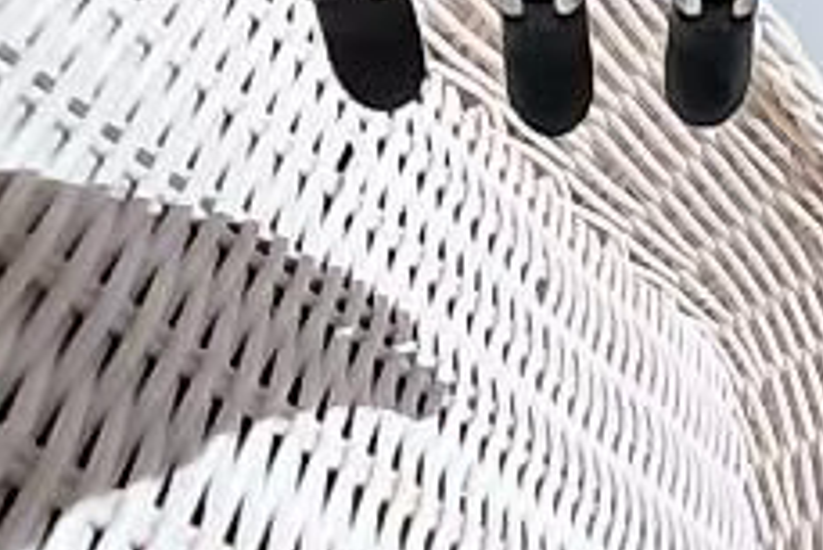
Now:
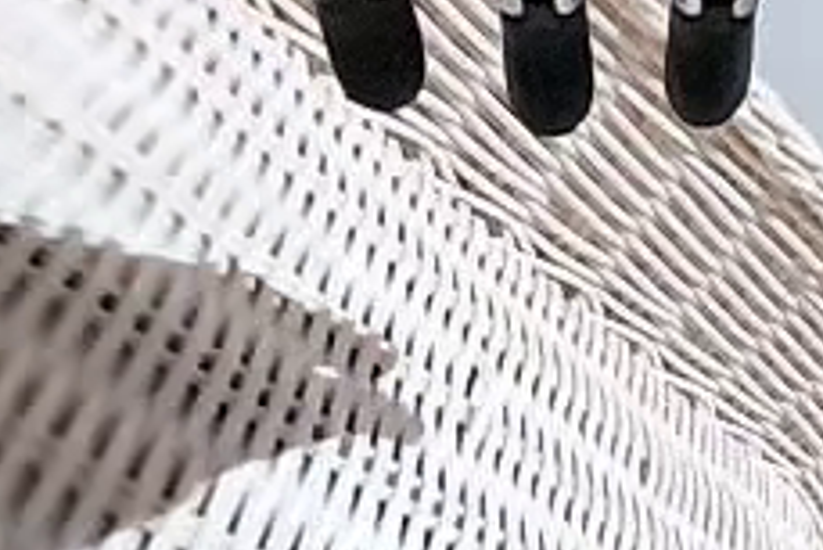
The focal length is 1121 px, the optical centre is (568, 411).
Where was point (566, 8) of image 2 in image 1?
on the gripper
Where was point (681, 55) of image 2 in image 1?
on the gripper
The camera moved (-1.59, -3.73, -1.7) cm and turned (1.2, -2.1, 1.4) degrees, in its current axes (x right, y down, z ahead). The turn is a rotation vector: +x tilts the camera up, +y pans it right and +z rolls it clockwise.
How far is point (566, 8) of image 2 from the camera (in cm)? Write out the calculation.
Match in image 1: it moves with the camera, so can't triangulate
Depth ~ 14.3 cm
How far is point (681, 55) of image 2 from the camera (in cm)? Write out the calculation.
Match in image 1: it moves with the camera, so can't triangulate
Depth ~ 15.7 cm
